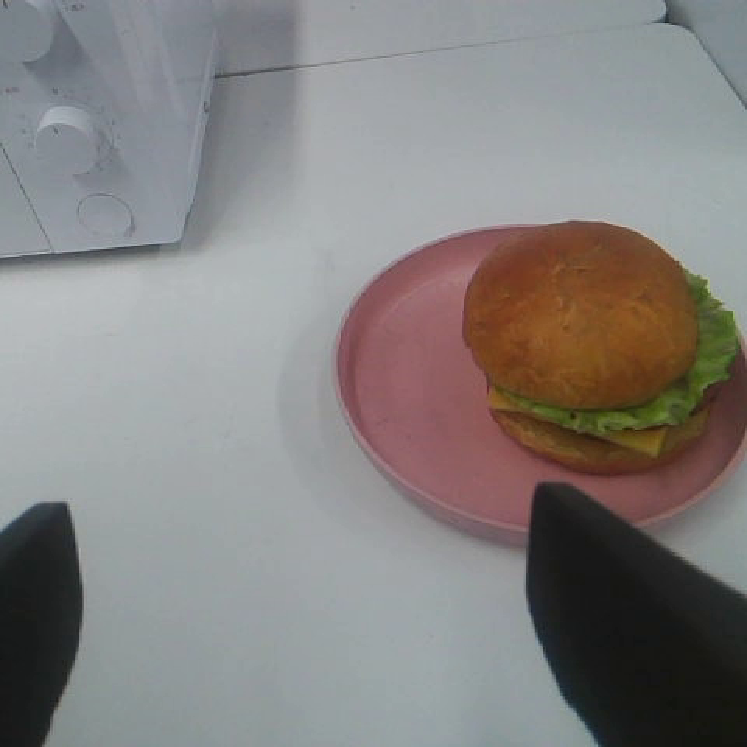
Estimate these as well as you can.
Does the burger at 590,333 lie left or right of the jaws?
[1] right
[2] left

[1]

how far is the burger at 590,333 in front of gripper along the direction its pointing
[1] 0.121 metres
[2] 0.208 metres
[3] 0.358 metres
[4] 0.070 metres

[2]

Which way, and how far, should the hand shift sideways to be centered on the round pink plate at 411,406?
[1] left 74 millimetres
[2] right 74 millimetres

[2]

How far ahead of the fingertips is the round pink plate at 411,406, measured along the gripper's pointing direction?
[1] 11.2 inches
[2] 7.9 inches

[1]

